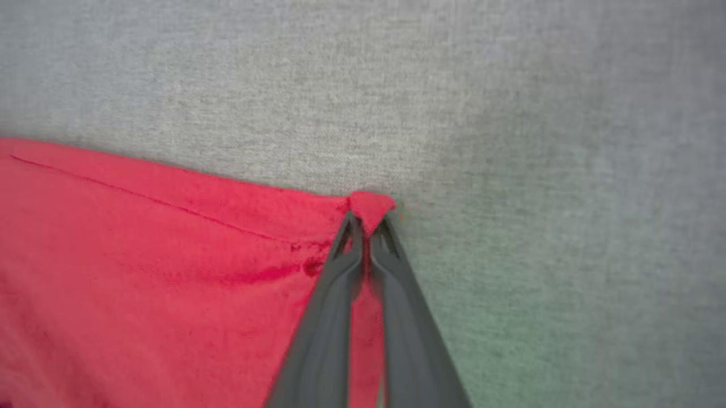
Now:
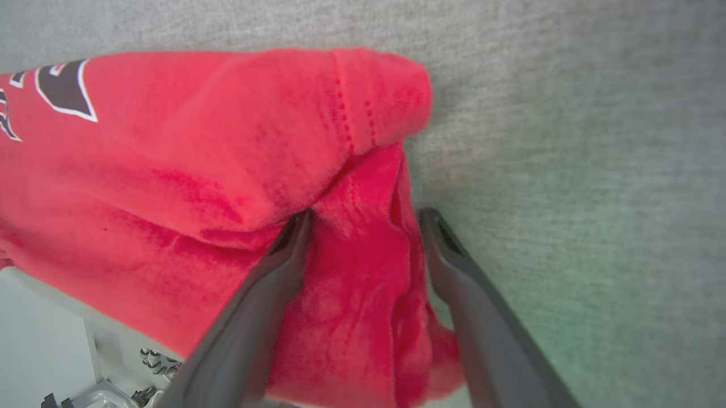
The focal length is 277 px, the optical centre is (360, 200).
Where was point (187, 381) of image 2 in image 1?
on the gripper
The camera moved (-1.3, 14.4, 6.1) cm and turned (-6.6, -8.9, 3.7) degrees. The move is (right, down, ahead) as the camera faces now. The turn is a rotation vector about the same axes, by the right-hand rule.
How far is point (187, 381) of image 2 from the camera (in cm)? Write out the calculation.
Same point in image 1: it moves with the camera, so can't triangulate
Depth by eye ≈ 5.3 cm
